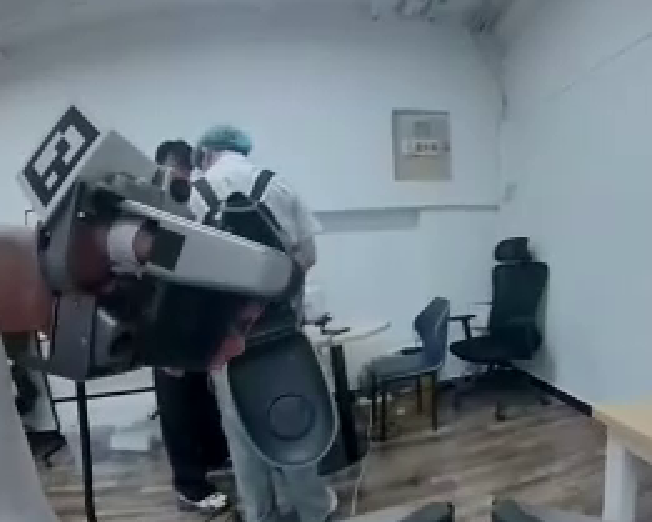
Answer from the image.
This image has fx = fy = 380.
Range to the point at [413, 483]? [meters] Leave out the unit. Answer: 1.582
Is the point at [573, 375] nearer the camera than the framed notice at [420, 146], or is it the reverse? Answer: point at [573, 375]
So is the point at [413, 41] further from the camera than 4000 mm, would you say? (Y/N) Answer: N
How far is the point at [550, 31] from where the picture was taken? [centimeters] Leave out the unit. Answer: 199.3
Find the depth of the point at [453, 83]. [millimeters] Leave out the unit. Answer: 2727
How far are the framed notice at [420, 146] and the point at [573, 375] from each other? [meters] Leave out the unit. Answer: 1.947
